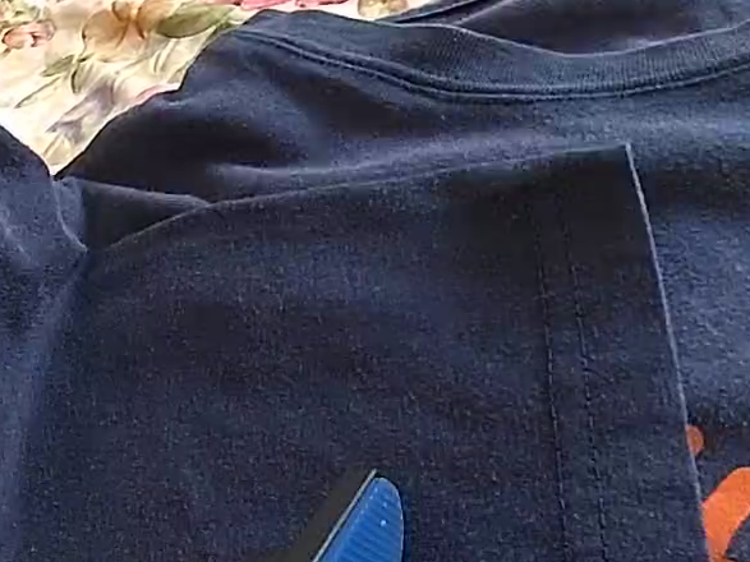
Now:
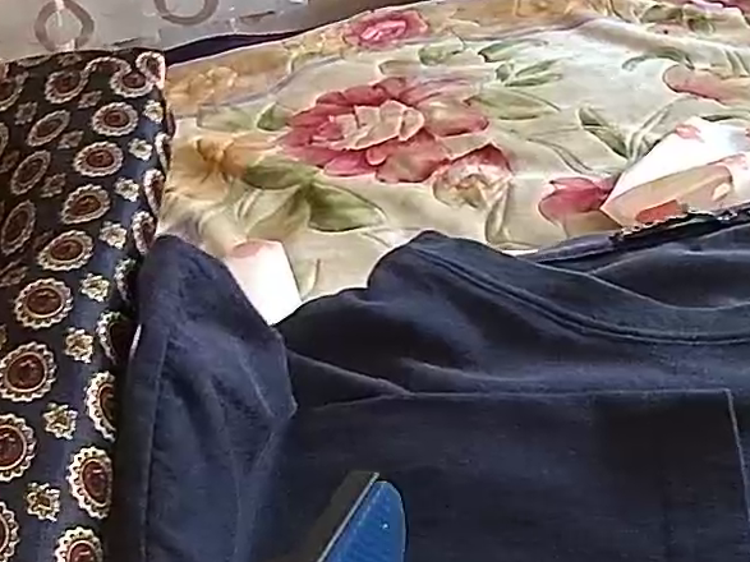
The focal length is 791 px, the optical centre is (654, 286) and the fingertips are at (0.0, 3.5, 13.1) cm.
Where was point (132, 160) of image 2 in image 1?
out of view
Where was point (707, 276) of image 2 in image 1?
[611, 14]
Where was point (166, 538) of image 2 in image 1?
out of view
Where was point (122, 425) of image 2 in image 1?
out of view
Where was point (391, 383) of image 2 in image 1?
[194, 198]
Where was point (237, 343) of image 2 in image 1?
out of view
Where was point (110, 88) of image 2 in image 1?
out of view
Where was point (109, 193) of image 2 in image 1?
out of view
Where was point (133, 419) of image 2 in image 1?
out of view
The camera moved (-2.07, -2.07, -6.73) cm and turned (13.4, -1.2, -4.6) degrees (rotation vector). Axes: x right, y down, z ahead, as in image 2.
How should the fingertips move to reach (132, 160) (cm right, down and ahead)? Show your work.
Same point in image 1: out of view, so can't triangulate
Estimated depth ≈ 18.4 cm
Right of the camera ≈ -14.6 cm
Down from the camera ≈ -3.5 cm
Offset = (right, down, depth) - fingertips = (-14.6, -3.5, 18.4) - (0.0, 3.5, 13.1) = (-14.6, -7.0, 5.3) cm
Between the fingers? no
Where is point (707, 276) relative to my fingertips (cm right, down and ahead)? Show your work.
Same point in image 1: (611, 14)
Lens distortion: too large to triangulate
Estimated depth ≈ 27.0 cm
Right of the camera = (x - centre x) × depth / focal length = (707 - 654) × 27.0 / 791 = 1.8 cm
Down from the camera = (y - centre y) × depth / focal length = (276 - 286) × 27.0 / 791 = -0.3 cm
Offset = (right, down, depth) - fingertips = (1.8, -0.3, 27.0) - (0.0, 3.5, 13.1) = (1.8, -3.8, 13.9) cm
Between the fingers? no
